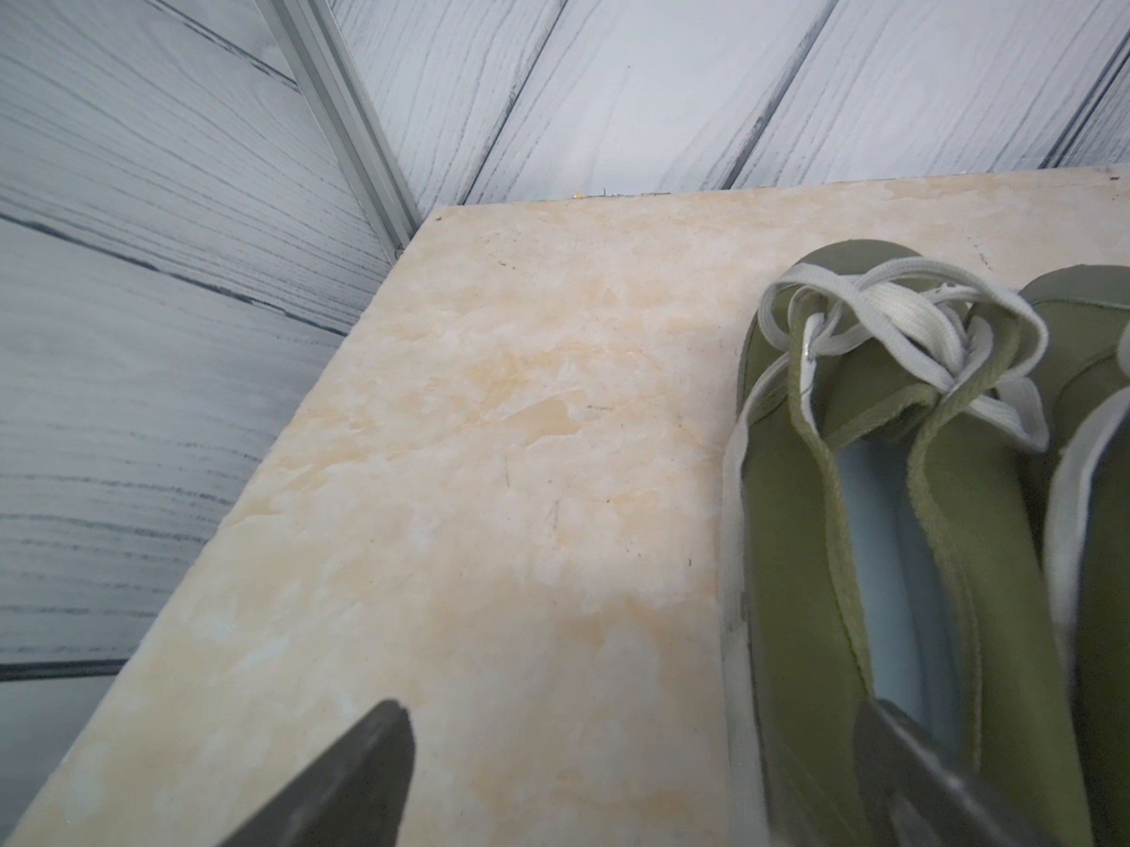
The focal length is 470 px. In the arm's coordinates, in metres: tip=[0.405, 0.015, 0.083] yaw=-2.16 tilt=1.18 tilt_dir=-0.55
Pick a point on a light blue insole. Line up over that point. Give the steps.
Light blue insole: pixel (911, 633)
Going straight down, the gripper lands at: (642, 777)
Offset right in the image ≈ 0.080 m
Offset up in the image ≈ 0.026 m
Image right, in the arm's axes = (cos(yaw), sin(yaw)) = (cos(-2.16), sin(-2.16)) = (-0.556, -0.831)
Image up, in the arm's axes = (-sin(yaw), cos(yaw)) = (0.831, -0.556)
Move = offset right × image right + offset up × image up = 0.080 × (-0.556, -0.831) + 0.026 × (0.831, -0.556) = (-0.023, -0.081) m
Target = tip + move = (0.405, 0.015) + (-0.023, -0.081) = (0.382, -0.066) m
Distance to move = √((-0.023)² + (-0.081)²) = 0.084 m
Lined up already (within 0.02 m)? 0.084 ≥ 0.02, so no
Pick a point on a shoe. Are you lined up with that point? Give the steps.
Shoe: pixel (883, 592)
Going straight down, the gripper lands at: (642, 777)
Offset right in the image ≈ 0.075 m
Offset up in the image ≈ 0.037 m
Image right, in the arm's axes = (cos(yaw), sin(yaw)) = (cos(-2.16), sin(-2.16)) = (-0.556, -0.831)
Image up, in the arm's axes = (-sin(yaw), cos(yaw)) = (0.831, -0.556)
Move = offset right × image right + offset up × image up = 0.075 × (-0.556, -0.831) + 0.037 × (0.831, -0.556) = (-0.011, -0.083) m
Target = tip + move = (0.405, 0.015) + (-0.011, -0.083) = (0.394, -0.068) m
Distance to move = √((-0.011)² + (-0.083)²) = 0.084 m
Lined up (within 0.02 m)? 0.084 ≥ 0.02, so no
